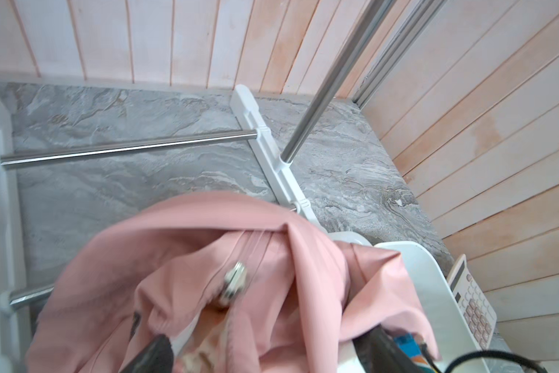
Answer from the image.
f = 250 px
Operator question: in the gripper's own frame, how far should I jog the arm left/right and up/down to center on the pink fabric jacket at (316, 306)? Go 0.027 m to the right and 0.026 m down.
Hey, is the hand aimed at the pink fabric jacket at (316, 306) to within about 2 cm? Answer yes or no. No.
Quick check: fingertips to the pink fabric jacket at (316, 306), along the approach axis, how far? 0.039 m ahead.
